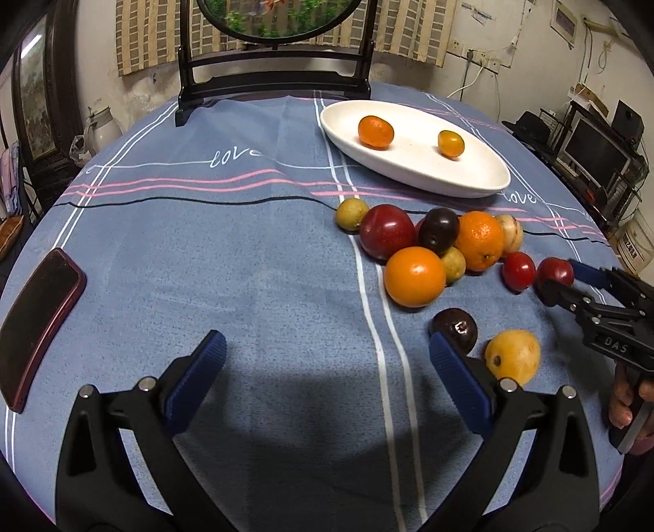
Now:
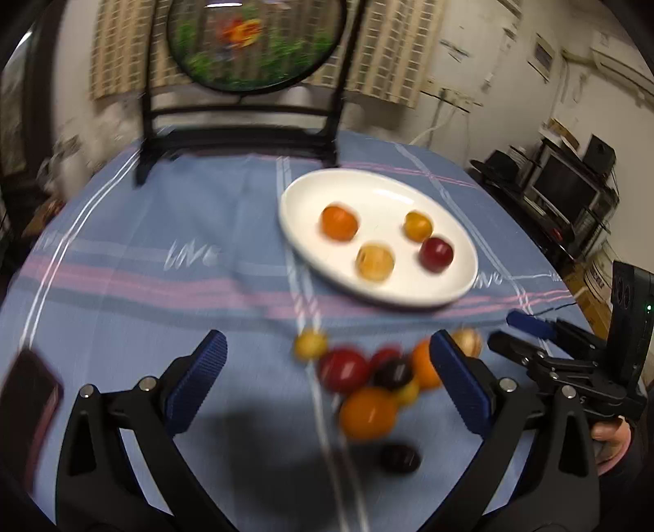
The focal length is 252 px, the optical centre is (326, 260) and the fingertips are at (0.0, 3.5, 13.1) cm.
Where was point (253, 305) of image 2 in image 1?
[295, 185]
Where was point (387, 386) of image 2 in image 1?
[432, 247]
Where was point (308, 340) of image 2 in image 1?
[350, 203]
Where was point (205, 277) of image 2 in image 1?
[249, 171]
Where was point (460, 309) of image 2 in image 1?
[499, 209]
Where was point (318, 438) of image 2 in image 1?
[361, 301]
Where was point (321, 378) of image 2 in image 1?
[364, 240]
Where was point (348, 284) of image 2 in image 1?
[387, 169]
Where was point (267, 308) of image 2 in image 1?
[309, 189]
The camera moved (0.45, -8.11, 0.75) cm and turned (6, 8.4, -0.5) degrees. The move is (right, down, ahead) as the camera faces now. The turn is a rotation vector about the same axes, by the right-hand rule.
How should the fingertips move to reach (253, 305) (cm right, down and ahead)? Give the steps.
In image 1: (295, 185)
Lens distortion: small
Corrected for the turn = (295, 185) rotated by (-6, -8.4, 0.5) degrees = (258, 211)
Disparity in y = 211 - 305 = -94 px
Pixels from centre = 211 - 260 = -49 px
Depth = (focal length * move down - pixels from centre * move ahead) / disparity = (252 * (-8.11) - (-49) * 0.75) / (-94) = (-2043.72 - (-36.75)) / (-94) = -2006.97 / (-94) = 21.4 cm
Right of the camera ≈ -6.5 cm
Down from the camera ≈ 4.0 cm
From the fingertips = (right, down, depth) - fingertips = (-6.5, 4.0, 21.4) - (0.0, 3.5, 13.1) = (-6.5, 0.5, 8.3) cm
Between the fingers? no
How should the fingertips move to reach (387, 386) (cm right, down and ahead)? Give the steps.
In image 1: (432, 247)
Lens distortion: too large to triangulate
Depth ≈ 14.6 cm
Right of the camera ≈ 3.9 cm
Down from the camera ≈ 8.2 cm
From the fingertips = (right, down, depth) - fingertips = (3.9, 8.2, 14.6) - (0.0, 3.5, 13.1) = (3.9, 4.7, 1.5) cm
Between the fingers? no
